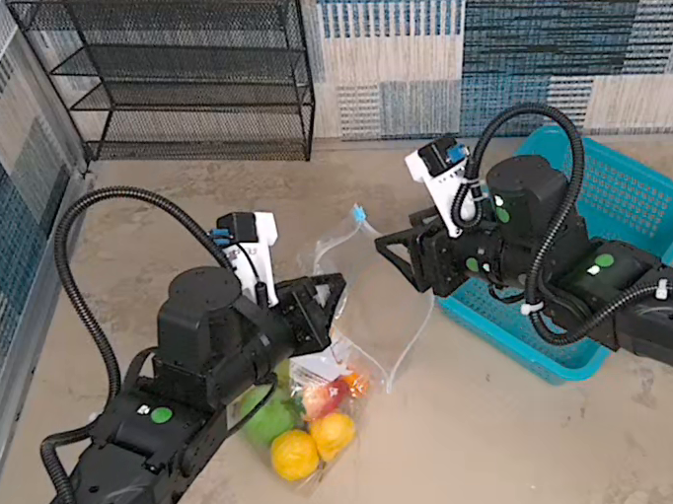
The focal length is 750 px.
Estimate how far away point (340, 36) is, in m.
1.115
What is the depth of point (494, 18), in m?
1.095
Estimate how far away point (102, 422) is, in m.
0.563
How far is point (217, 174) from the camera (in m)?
1.199
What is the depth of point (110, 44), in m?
1.109
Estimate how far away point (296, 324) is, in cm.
68.3
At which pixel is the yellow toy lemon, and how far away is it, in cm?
(335, 433), 87.7 cm
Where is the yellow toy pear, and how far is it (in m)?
(295, 451), 0.853 m
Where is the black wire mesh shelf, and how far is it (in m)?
(168, 48), 1.124 m
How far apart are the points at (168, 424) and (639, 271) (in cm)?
38.7
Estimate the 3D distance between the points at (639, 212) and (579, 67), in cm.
25.3
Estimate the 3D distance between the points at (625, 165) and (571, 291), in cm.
49.1
